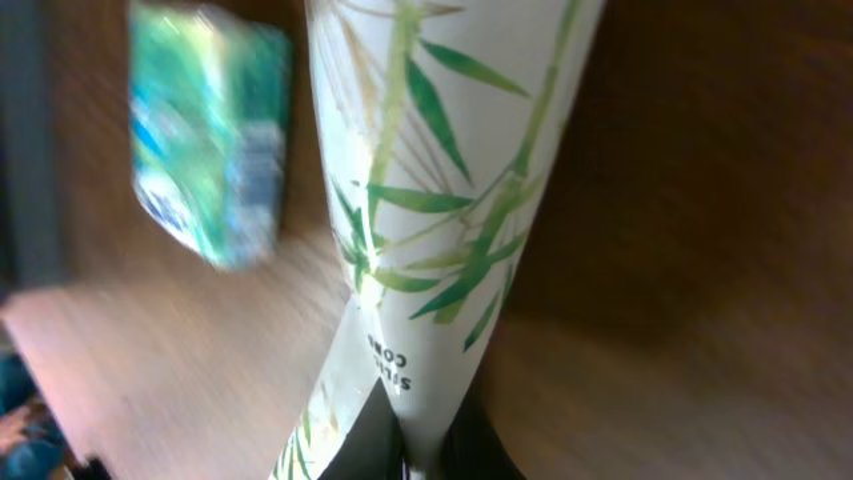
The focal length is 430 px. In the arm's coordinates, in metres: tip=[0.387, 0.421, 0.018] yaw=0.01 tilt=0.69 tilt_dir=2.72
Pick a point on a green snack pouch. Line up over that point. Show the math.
Green snack pouch: pixel (208, 59)
Spot straight below the gripper: (485, 354)
Offset right in the picture: about -0.077 m
Offset up in the picture: about 0.082 m
Picture right, in the arm's axes = (cos(yaw), sin(yaw)) = (cos(0.01), sin(0.01)) = (1.000, 0.010)
Picture up, in the arm's axes = (-sin(yaw), cos(yaw)) = (-0.010, 1.000)
Move = offset right * picture right + offset up * picture up = -0.077 * (1.000, 0.010) + 0.082 * (-0.010, 1.000) = (-0.078, 0.081) m
New position = tip + move = (0.387, 0.421) + (-0.078, 0.081) = (0.309, 0.502) m
Distance to move = sqrt((-0.078)^2 + 0.081^2) = 0.112 m
Lined up before the move (within 0.02 m)? 0.112 >= 0.02, so no
